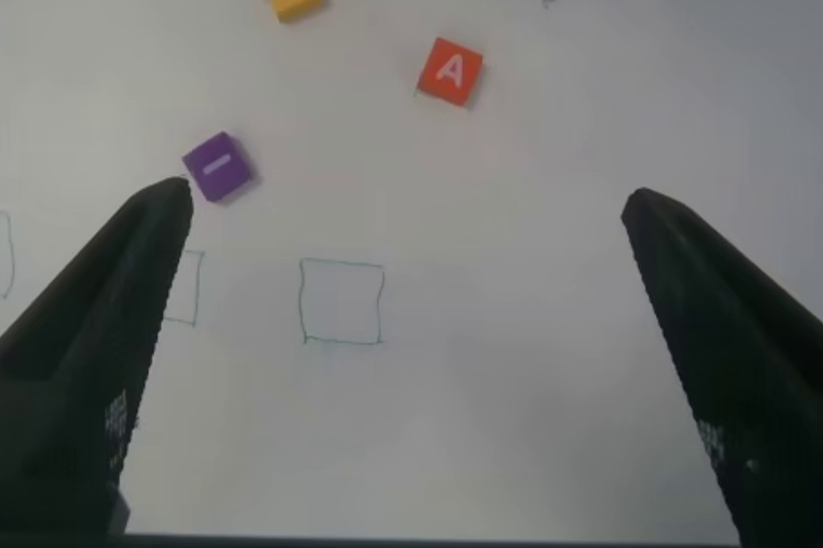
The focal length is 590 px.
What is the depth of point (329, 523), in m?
0.349
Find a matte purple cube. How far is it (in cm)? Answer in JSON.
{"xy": [218, 167], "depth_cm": 33.9}
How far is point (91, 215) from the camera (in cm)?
35.2
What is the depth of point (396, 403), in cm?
35.2
